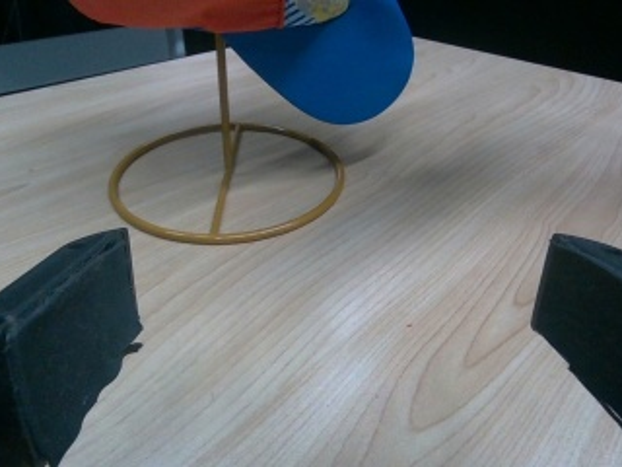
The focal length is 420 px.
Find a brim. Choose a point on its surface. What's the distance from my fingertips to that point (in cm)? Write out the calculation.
Where the fingertips would meet: at (331, 261), depth ~ 11.4 cm
Brim: at (333, 63), depth ~ 26.0 cm
Forward = object depth - fingertip depth = 26.0 - 11.4 = 14.6 cm
Right of the fingertips ~ 1.4 cm
Down from the fingertips ~ -11.3 cm
Total distance = sqrt(forward**2 + right**2 + down**2) = sqrt(14.6**2 + 1.4**2 + (-11.3)**2) = 18.5 cm
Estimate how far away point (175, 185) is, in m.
0.29
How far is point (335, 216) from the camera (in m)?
0.26
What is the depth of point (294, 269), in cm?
22.2
